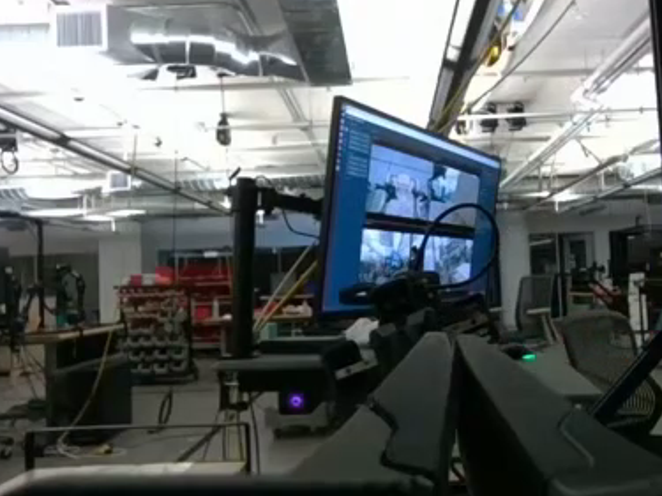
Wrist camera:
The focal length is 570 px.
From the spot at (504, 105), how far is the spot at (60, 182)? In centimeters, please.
375.7 cm

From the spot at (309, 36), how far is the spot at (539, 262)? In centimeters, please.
273.2 cm

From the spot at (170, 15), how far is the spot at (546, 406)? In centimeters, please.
383.0 cm

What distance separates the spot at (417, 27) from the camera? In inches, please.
134.3 in

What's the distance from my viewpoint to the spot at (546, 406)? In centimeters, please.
7.1 cm

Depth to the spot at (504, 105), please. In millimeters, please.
4662 mm

